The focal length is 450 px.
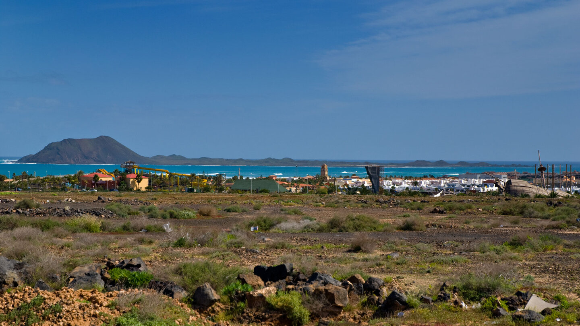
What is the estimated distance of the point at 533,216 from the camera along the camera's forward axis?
32.7 meters

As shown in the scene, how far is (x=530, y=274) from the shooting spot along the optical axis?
39.5 feet

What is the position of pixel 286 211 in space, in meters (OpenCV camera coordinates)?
(-0.23, 3.74, 34.34)

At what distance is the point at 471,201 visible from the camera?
49.2 metres

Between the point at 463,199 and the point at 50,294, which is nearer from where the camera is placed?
the point at 50,294

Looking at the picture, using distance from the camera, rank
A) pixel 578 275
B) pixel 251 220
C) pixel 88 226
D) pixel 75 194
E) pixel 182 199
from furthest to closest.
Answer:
pixel 75 194, pixel 182 199, pixel 251 220, pixel 88 226, pixel 578 275

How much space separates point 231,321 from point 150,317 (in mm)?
1631

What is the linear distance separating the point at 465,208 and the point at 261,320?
113ft

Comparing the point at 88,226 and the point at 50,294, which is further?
the point at 88,226

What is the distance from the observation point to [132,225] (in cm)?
2245

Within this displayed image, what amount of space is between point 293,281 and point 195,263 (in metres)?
2.50

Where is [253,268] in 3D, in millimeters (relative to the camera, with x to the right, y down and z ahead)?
(-1011, 2888, 12312)

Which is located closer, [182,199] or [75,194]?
[182,199]

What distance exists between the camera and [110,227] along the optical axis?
73.2 ft

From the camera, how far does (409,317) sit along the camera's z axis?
28.0 feet

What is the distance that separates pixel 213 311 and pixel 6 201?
39926 millimetres

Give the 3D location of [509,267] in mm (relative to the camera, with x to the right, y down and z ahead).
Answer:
(5583, 2661, 11430)

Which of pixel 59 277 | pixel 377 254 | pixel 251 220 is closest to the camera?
pixel 59 277

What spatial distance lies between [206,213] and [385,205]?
18.8 meters

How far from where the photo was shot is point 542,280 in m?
11.3

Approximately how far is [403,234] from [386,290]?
484 inches

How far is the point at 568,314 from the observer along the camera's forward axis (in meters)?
8.30

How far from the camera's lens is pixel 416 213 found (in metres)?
35.3
